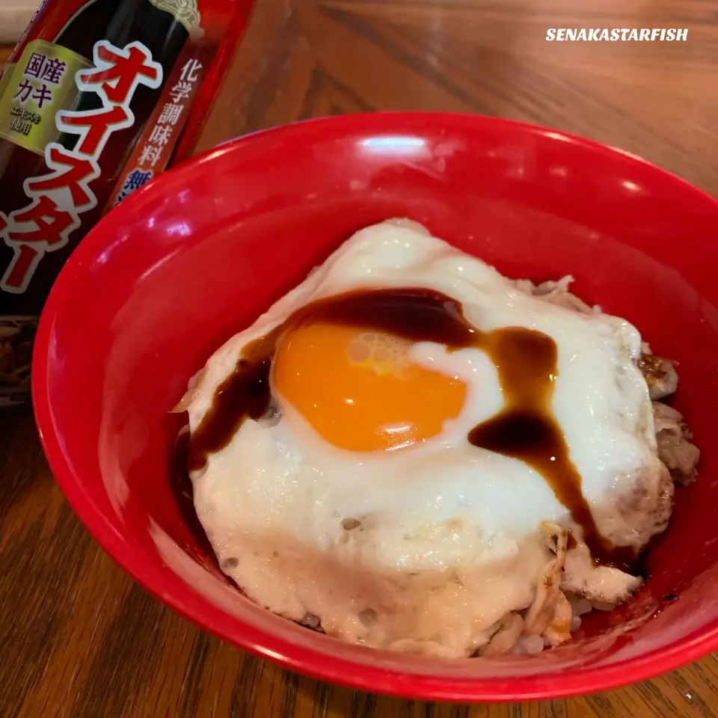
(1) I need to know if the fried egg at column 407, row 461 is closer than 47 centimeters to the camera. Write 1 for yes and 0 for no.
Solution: 1
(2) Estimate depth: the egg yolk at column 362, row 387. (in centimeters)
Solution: Roughly 20.9 centimeters from the viewpoint.
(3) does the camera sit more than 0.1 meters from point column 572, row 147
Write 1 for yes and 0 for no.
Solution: 1
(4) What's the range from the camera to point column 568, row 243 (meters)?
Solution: 0.241 meters or so.
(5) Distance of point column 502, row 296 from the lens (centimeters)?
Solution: It's 23.1 centimeters away.
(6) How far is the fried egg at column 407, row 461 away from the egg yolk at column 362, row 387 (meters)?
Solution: I get 0.019 meters.
